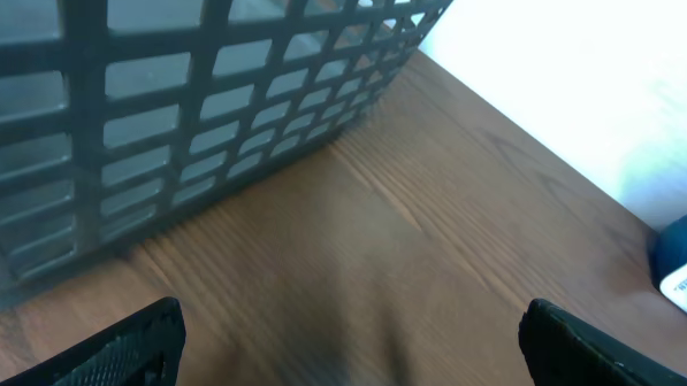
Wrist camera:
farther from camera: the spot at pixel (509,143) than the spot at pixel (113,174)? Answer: Yes
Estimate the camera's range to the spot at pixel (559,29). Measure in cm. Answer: Around 48.9 centimeters
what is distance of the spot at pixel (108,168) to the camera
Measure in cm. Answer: Around 14.8 centimeters
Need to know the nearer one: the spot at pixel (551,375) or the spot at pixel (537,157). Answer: The spot at pixel (551,375)
